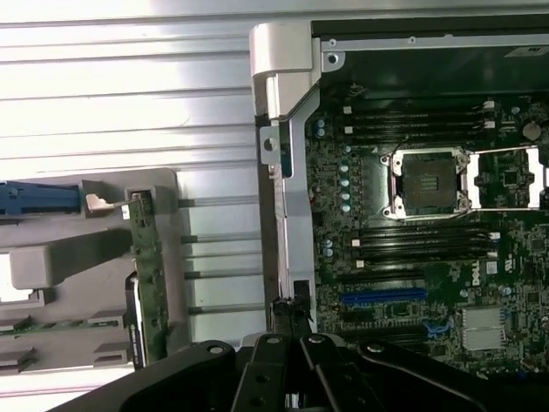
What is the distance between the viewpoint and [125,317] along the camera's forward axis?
13.83 inches

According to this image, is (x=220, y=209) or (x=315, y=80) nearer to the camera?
(x=315, y=80)

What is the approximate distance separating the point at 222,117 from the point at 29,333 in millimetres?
299

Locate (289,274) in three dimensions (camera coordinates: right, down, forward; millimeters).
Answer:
(9, 43, 212)

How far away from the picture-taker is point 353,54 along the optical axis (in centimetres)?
21.9

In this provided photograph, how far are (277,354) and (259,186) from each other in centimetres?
27.1

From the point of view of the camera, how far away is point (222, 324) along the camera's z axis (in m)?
0.380

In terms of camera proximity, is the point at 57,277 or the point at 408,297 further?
the point at 408,297

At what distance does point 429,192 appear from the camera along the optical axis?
0.363 m

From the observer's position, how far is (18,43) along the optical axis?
0.368 m

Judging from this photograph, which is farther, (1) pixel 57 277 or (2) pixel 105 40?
(2) pixel 105 40

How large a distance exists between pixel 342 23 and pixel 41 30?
0.343 metres

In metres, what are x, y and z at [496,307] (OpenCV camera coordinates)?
(0.240, 0.111, 0.367)

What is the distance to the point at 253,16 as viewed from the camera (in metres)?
0.371

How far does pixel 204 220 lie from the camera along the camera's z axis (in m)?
0.377

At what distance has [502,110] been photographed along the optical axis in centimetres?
36.5

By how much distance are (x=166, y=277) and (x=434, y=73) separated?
324 millimetres
